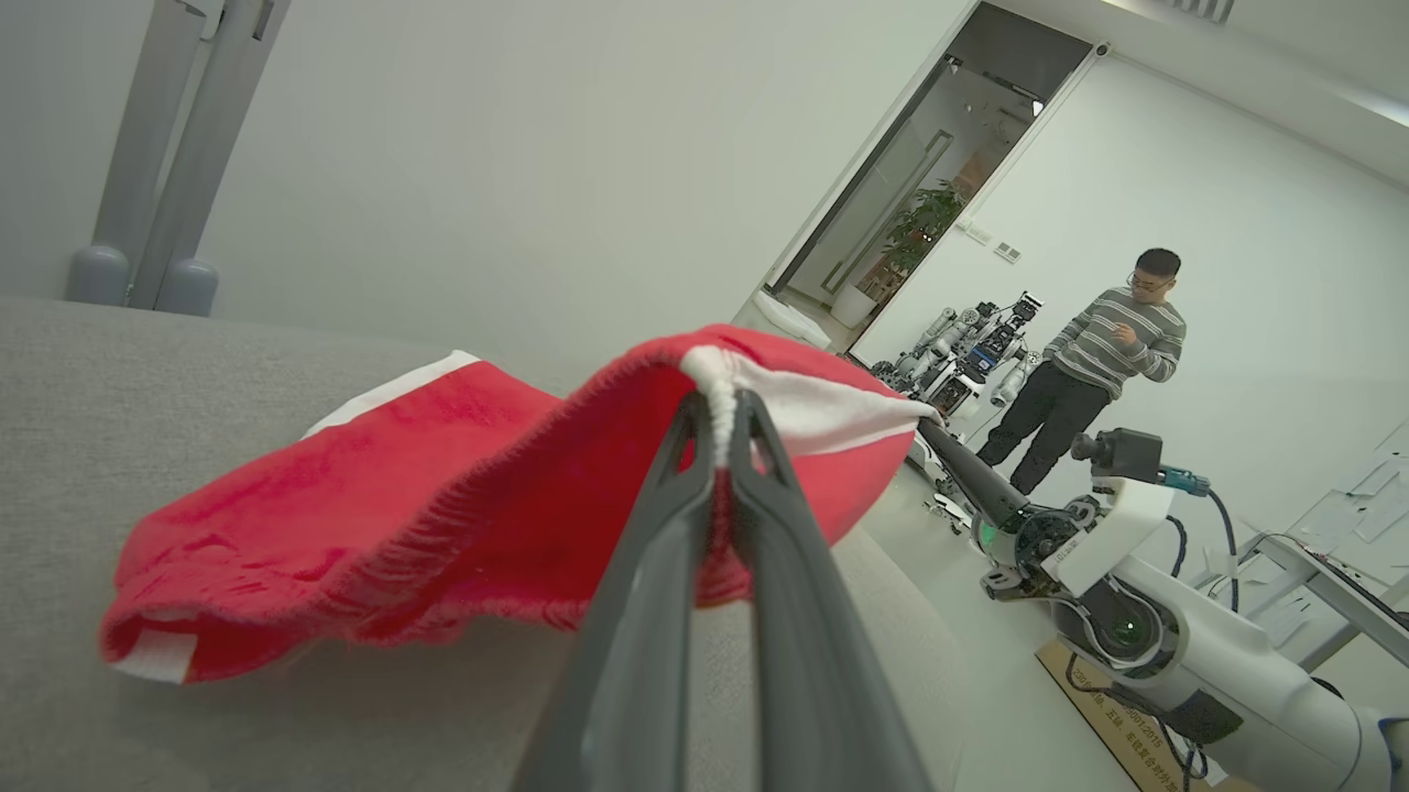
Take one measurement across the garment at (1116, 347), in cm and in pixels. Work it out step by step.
Actual size ≈ 39.3 cm
Edges: (1095, 384), (1141, 304)
Size in the image = √((1141 − 1095)² + (384 − 304)²) = 92 px
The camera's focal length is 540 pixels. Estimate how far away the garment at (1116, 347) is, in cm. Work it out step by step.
Depth = focal length × actual size / size in the image = 540 × 39.3 / 92 = 230.7 cm
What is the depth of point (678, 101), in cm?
76.4
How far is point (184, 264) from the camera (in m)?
0.514
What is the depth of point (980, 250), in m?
3.064
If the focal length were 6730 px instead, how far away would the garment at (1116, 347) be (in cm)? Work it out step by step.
Depth = focal length × actual size / size in the image = 6730 × 39.3 / 92 = 2874.9 cm
